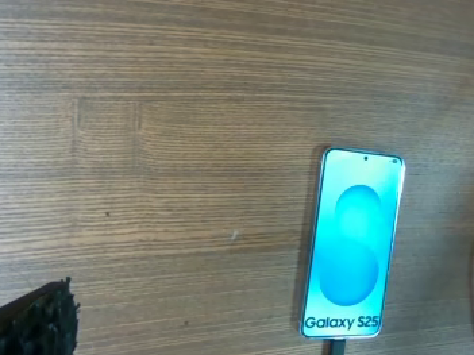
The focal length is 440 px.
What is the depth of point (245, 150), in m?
0.311
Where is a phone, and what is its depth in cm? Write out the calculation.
Location: (361, 174)
Endpoints: (340, 338), (365, 151)
Apparent size = sqrt((365 - 340)^2 + (338 - 151)^2) = 189 px
Real size: about 14.6 cm
Depth = focal length * real size / apparent size = 440 * 14.6 / 189 = 34.0 cm
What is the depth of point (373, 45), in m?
0.341
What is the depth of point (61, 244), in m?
0.274
